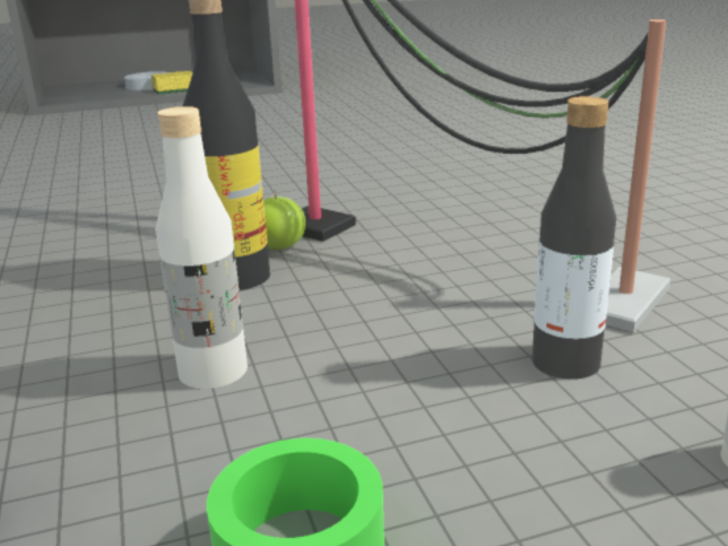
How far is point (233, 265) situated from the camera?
634 millimetres

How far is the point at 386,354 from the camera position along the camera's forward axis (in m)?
0.694

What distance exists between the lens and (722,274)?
82.2 centimetres

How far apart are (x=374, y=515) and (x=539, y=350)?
0.886ft

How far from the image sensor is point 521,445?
56.7 cm

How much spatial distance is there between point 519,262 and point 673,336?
0.212m

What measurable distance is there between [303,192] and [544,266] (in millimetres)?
569

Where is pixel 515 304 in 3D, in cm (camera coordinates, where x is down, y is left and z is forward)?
(3.2, -15.5, 77.5)

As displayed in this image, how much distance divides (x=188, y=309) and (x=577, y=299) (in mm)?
316

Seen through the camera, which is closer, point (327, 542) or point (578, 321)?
point (327, 542)

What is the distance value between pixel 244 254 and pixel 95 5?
4.320ft

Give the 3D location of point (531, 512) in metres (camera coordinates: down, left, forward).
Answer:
(0.159, -0.111, 0.502)

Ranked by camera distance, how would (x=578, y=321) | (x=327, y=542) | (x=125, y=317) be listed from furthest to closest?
(x=125, y=317) → (x=578, y=321) → (x=327, y=542)

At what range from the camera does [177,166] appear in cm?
58.8

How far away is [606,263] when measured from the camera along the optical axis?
0.607 m

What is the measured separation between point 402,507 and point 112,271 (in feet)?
1.690

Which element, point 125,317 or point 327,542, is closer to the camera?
point 327,542

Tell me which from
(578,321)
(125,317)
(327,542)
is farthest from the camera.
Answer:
(125,317)

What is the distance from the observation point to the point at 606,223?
591 mm

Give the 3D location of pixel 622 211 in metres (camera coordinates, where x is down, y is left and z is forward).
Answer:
(-0.083, -0.346, 1.011)

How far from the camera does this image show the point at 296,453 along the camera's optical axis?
0.494m

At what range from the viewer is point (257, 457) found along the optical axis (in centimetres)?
49.0
